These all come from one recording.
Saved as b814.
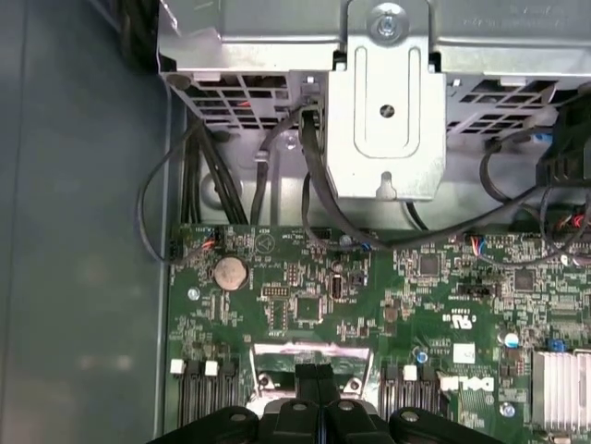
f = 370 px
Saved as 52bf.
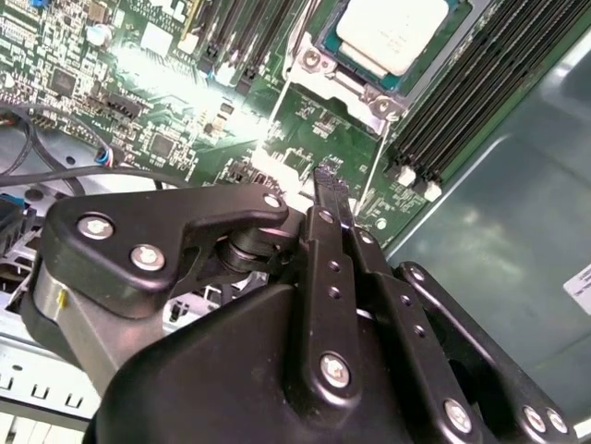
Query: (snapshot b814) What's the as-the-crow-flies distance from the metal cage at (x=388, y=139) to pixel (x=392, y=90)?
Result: Roughly 20 mm.
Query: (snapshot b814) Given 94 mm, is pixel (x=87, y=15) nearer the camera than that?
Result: No.
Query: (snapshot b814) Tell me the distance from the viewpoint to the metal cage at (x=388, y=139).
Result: Roughly 148 mm.
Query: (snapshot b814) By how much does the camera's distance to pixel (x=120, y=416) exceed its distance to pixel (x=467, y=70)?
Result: Roughly 31 mm.
